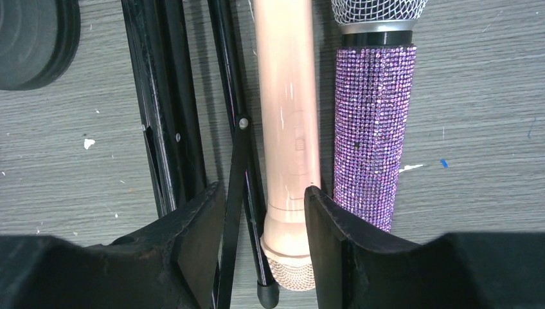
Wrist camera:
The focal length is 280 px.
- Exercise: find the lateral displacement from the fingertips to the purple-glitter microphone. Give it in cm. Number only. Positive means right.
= +5.5
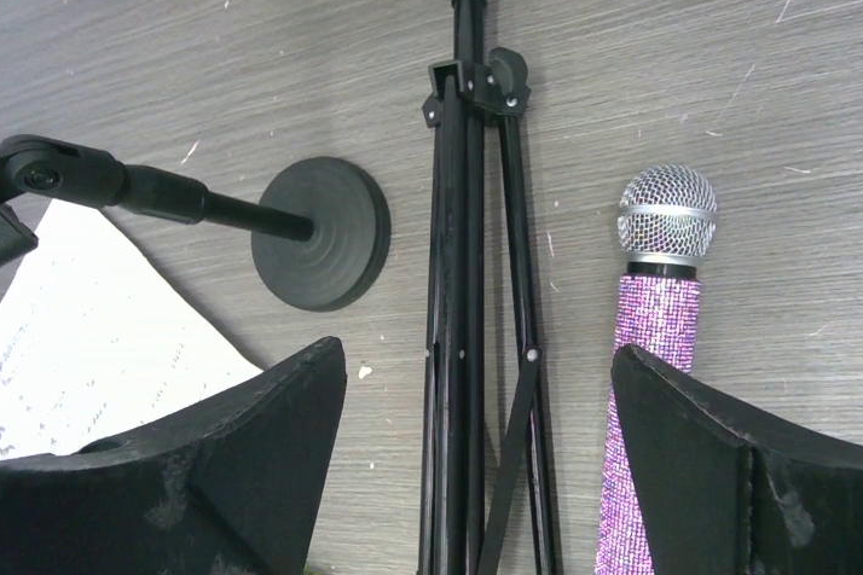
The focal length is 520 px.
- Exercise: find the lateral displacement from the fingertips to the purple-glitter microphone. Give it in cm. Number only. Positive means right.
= +8.8
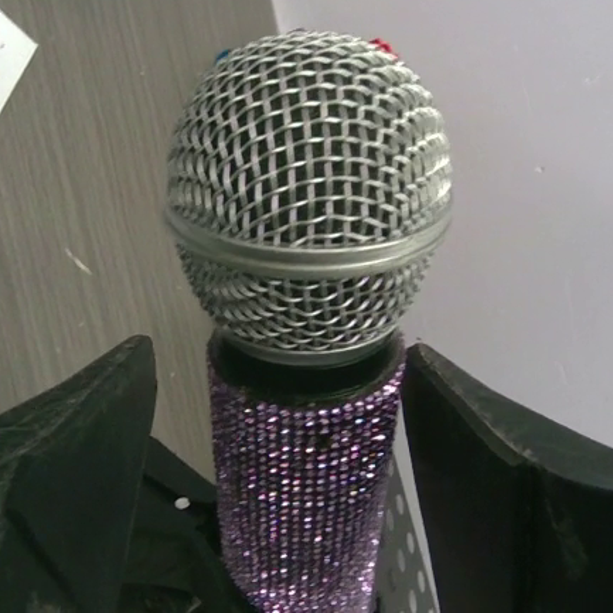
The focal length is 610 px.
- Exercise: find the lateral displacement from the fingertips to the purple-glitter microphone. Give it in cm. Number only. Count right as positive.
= +0.6
